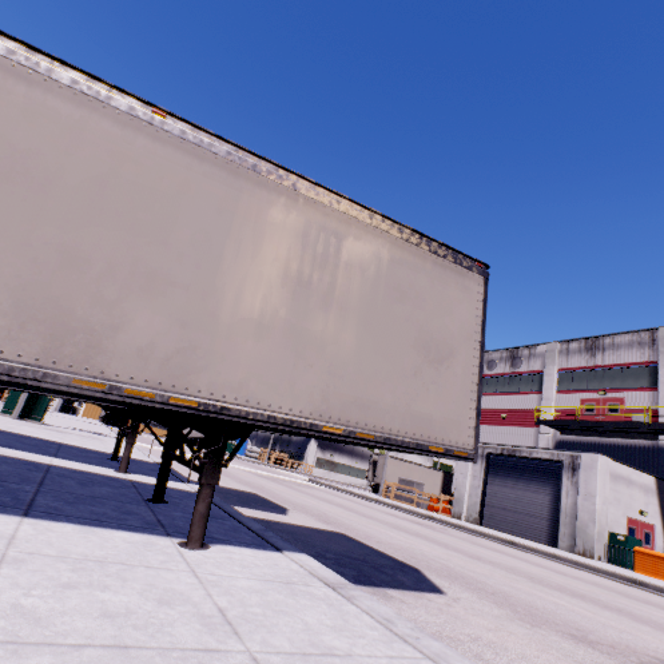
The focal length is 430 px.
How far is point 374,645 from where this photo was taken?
9.00 ft

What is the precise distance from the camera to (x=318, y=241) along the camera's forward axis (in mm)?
4955

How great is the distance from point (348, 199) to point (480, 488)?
2598 cm

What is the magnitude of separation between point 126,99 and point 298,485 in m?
23.9

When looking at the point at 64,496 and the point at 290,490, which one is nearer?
the point at 64,496

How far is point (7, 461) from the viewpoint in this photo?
6.10 meters

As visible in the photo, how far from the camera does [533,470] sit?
2464cm

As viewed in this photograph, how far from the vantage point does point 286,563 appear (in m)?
4.33

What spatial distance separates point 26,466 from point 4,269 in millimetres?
4010

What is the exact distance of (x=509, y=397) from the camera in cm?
3702

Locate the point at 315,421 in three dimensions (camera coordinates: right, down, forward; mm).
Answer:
(-173, 956, 4580)

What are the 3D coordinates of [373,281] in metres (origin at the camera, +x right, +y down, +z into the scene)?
(0.51, -0.63, 5.28)

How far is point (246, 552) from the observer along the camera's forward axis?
4346mm

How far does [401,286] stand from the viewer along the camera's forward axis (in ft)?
18.0

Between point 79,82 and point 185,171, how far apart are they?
3.77ft

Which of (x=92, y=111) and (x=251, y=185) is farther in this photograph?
(x=251, y=185)

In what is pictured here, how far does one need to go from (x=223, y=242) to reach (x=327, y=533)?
7024mm

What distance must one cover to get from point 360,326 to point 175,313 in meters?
2.10

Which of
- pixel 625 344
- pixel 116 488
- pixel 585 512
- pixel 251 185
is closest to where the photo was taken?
pixel 251 185

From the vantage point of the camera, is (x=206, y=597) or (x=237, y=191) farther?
(x=237, y=191)

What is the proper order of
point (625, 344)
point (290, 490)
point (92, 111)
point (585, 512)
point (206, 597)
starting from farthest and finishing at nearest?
1. point (625, 344)
2. point (585, 512)
3. point (290, 490)
4. point (92, 111)
5. point (206, 597)

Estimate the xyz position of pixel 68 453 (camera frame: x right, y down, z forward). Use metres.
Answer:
(-5.63, 2.59, 9.07)

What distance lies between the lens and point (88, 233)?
3738mm
